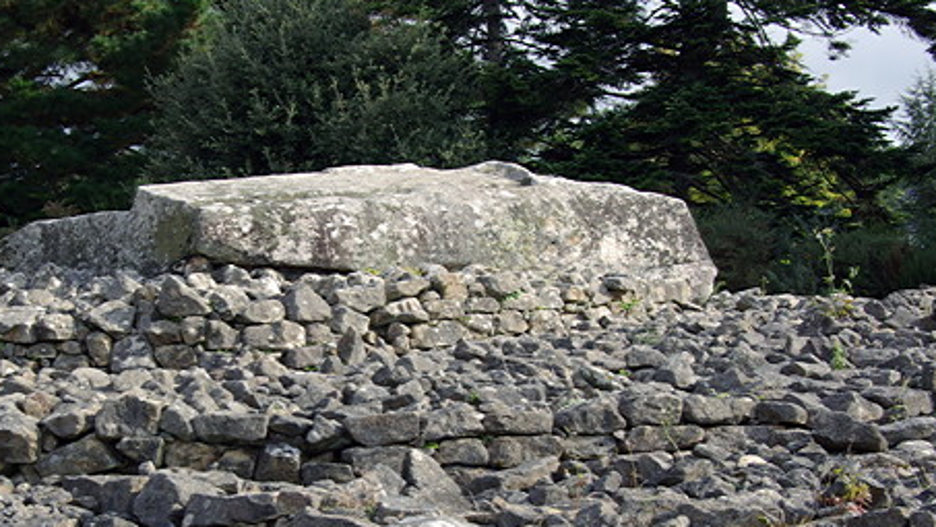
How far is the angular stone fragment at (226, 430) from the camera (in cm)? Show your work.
Edges: (193, 428), (267, 428)
True size ≈ 29.8 cm
Size in the image = 267 − 193 = 74 px
Focal length ≈ 1390 px
Depth = focal length × true size ÷ size in the image = 1390 × 29.8 ÷ 74 = 559.8 cm
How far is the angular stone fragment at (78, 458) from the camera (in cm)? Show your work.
Edges: (35, 466), (119, 458)
True size ≈ 34.0 cm
Size in the image = √((119 − 35)² + (466 − 458)²) = 84 px
Depth = focal length × true size ÷ size in the image = 1390 × 34.0 ÷ 84 = 562.6 cm
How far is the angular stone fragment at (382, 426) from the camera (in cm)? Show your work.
Edges: (346, 431), (421, 424)
True size ≈ 29.4 cm
Size in the image = √((421 − 346)² + (431 − 424)²) = 75 px
Depth = focal length × true size ÷ size in the image = 1390 × 29.4 ÷ 75 = 544.9 cm
